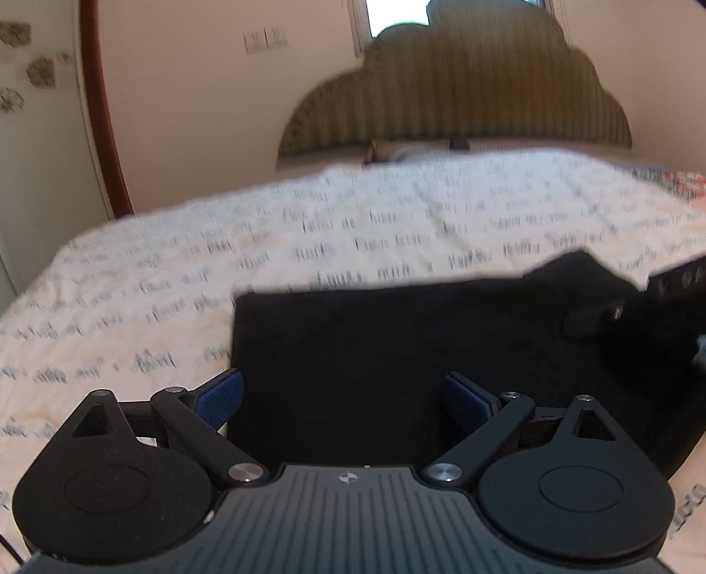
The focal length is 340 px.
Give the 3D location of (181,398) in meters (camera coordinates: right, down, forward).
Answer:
(-0.055, 0.035, 0.094)

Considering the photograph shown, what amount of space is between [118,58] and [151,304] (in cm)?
147.9

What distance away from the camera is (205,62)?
1.075m

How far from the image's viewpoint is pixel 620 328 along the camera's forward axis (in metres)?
0.148

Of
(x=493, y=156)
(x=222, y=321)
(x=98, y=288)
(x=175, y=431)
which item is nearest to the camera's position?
(x=175, y=431)

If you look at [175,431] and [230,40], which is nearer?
[175,431]

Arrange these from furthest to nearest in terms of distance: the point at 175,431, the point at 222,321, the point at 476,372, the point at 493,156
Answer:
the point at 493,156, the point at 222,321, the point at 476,372, the point at 175,431

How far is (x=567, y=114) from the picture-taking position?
4.540 ft

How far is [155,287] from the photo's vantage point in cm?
30.7

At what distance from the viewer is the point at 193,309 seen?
10.31 inches

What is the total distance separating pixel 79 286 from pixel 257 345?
1.077ft

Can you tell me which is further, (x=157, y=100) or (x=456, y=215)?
(x=157, y=100)

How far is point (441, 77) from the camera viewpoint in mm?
1231

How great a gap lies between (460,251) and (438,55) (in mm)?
1334

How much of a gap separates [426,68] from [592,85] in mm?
1097

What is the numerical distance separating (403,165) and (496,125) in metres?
1.042

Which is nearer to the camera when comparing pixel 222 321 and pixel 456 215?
pixel 222 321

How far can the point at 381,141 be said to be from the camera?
1.323m

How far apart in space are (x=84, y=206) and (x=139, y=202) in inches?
12.58

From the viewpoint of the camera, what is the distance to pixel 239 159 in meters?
1.308

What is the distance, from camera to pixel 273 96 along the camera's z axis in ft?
3.957

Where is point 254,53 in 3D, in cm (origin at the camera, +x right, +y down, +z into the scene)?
(-39.8, -96.1, 110.2)

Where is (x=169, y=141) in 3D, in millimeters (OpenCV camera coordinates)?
(-784, -631, 1204)
